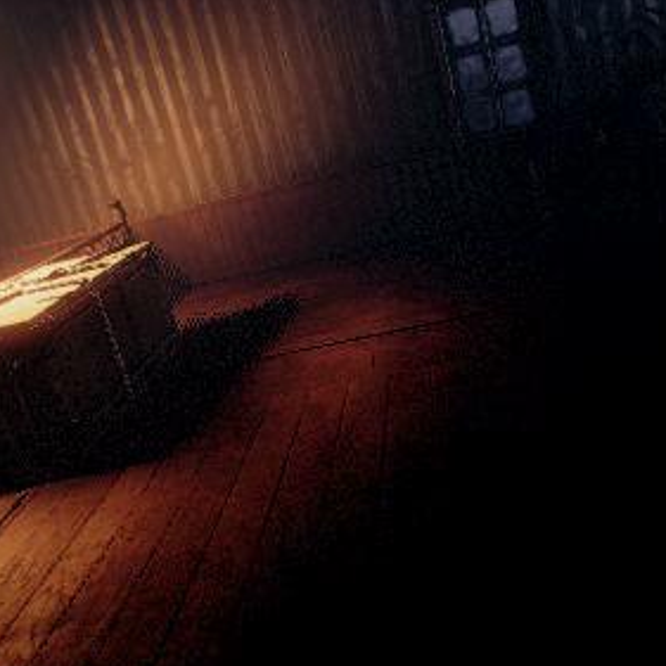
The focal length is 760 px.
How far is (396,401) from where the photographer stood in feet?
13.6

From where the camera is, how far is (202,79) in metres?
7.90

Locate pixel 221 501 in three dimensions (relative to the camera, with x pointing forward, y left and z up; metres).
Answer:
(3.56, 0.53, -0.79)

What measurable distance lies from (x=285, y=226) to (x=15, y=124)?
3195 millimetres

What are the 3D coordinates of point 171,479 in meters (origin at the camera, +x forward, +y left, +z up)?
(3.91, 0.83, -0.76)

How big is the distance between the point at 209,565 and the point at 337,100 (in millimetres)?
5846

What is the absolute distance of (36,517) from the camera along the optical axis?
387cm

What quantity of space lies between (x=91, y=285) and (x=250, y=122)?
372 cm

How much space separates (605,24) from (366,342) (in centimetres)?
444

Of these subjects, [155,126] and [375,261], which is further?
[155,126]

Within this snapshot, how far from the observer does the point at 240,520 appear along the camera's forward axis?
11.0 ft

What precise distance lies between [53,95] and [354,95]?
327 centimetres

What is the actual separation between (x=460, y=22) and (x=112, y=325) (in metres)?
15.1

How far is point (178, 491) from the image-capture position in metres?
3.76

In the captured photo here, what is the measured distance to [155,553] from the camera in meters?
3.26

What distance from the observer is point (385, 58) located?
7.65 metres

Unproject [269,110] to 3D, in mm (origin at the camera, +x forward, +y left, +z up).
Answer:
(7933, 682, 2349)

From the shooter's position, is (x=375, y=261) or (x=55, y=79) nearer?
(x=375, y=261)

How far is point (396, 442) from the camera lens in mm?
3695

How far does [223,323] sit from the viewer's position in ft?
21.8
